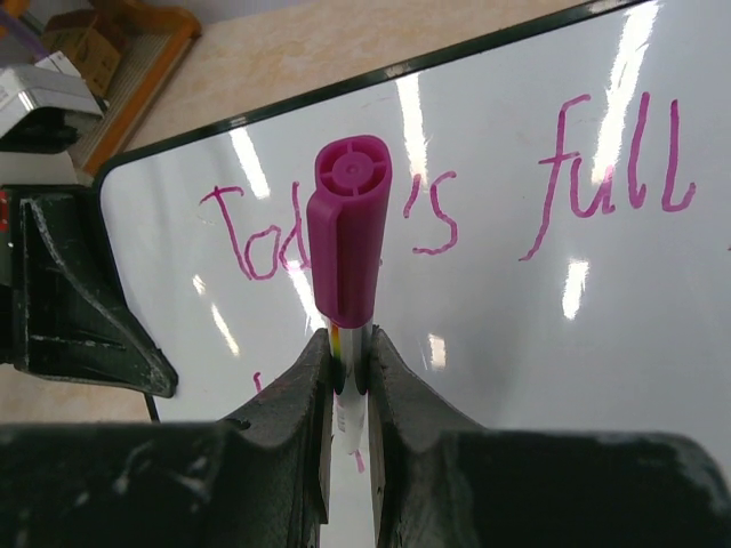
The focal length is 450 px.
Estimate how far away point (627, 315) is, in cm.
16.8
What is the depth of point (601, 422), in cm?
17.8
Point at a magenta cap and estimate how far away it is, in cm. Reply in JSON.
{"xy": [348, 202], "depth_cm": 6.8}
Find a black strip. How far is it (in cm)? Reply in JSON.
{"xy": [583, 16], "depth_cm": 15.3}
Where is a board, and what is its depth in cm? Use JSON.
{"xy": [554, 293], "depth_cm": 17.6}
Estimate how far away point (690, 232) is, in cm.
15.6
